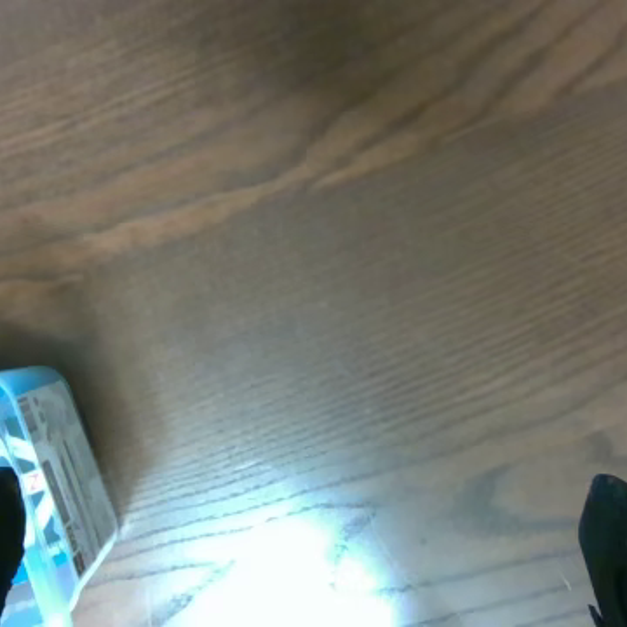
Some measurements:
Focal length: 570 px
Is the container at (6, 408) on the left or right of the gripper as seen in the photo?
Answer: left
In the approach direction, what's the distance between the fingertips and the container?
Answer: 5.4 inches
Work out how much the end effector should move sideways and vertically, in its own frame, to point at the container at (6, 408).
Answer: 5.2 inches to the left / 2.9 inches down
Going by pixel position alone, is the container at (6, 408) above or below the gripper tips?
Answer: above
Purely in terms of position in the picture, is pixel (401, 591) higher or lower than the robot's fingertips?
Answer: lower
